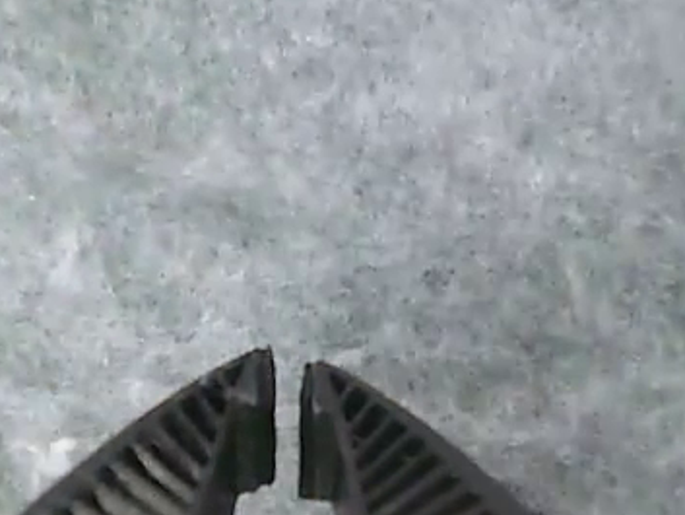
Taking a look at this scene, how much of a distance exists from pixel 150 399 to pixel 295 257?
0.110 ft

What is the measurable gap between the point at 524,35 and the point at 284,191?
0.05 m

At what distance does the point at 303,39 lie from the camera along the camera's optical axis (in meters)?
0.15

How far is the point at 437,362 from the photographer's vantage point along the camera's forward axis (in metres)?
0.14

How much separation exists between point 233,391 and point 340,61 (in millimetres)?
64

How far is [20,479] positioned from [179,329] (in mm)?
35

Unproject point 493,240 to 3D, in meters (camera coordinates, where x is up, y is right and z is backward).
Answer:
(0.003, 0.025, -0.146)

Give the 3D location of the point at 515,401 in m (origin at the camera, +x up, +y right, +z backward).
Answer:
(-0.023, 0.028, -0.142)

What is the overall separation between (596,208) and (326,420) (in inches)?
2.41

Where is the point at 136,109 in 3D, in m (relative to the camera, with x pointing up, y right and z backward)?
(0.026, -0.036, -0.153)

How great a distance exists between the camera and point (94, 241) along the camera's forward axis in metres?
0.15

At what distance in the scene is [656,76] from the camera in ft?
0.48

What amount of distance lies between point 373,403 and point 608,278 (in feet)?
0.17

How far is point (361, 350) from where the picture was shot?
14.5 centimetres

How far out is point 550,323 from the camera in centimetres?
14.3

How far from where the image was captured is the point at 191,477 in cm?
10.4

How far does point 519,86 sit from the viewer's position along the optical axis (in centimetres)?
14.9

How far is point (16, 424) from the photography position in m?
0.15
